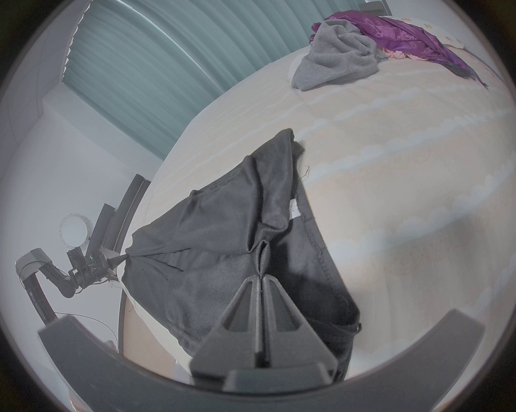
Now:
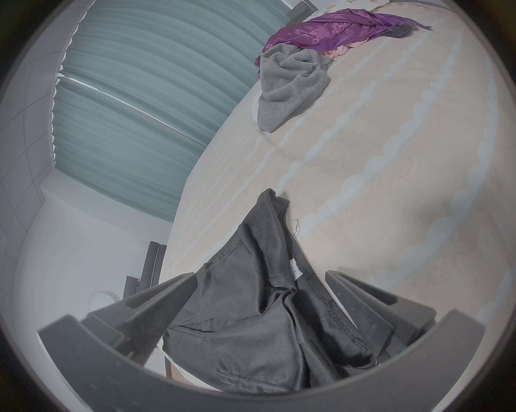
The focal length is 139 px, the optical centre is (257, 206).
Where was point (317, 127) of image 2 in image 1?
[353, 99]
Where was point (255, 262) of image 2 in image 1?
[253, 192]
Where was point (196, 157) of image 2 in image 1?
[211, 99]
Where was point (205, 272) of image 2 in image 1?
[191, 199]
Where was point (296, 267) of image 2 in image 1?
[296, 207]
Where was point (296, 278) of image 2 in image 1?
[292, 217]
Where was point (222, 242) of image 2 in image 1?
[217, 176]
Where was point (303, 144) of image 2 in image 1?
[334, 107]
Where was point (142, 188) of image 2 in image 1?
[143, 118]
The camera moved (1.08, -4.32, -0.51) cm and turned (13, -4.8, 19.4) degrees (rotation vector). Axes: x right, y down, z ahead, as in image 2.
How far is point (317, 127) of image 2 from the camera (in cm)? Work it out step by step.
Match in image 1: (353, 99)
Lens distortion: too large to triangulate
Depth ≈ 17.3 cm
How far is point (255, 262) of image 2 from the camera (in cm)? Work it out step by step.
Match in image 1: (253, 192)
Lens distortion: small
Corrected for the turn = (253, 192) rotated by (-13, 4.8, -19.4) degrees = (265, 223)
Parallax in y = 223 - 262 = -39 px
Pixels from centre = 223 - 206 = 17 px
Depth = (focal length × move down - pixels from centre × move ahead) / parallax = (139 × (-4.32) - 17 × (-0.51)) / (-39) = (-600.48 - (-8.67)) / (-39) = -591.81 / (-39) = 15.2 cm
